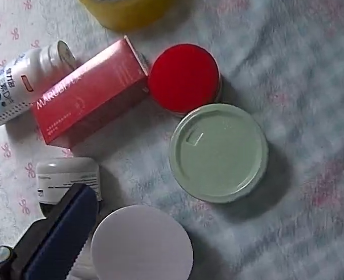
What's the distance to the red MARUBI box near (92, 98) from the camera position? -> About 235 millimetres.
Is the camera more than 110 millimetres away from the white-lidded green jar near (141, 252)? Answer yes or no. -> Yes.
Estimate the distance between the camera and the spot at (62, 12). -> About 295 millimetres.
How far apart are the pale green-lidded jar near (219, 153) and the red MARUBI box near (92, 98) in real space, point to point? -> About 105 millimetres.
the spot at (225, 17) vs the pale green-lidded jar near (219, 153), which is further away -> The spot at (225, 17).
